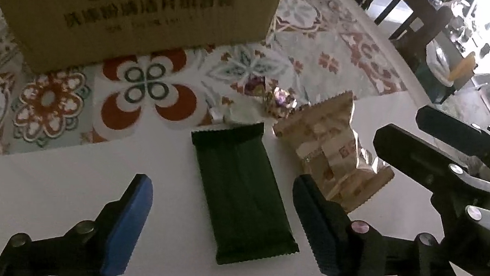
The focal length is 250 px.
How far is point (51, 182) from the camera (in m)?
0.14
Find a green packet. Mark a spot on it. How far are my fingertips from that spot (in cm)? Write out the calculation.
Where the fingertips would meet: at (222, 178), depth ≈ 13.1 cm
Green packet: at (249, 221), depth ≈ 14.3 cm
Ahead = object depth − fingertip depth = 14.3 − 13.1 = 1.2 cm
Right of the fingertips ≈ 1.7 cm
Down from the fingertips ≈ 3.1 cm
Straight-line distance = √(ahead² + right² + down²) = √(1.2² + 1.7² + 3.1²) = 3.7 cm
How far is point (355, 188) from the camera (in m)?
0.15
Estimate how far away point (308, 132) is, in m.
0.17
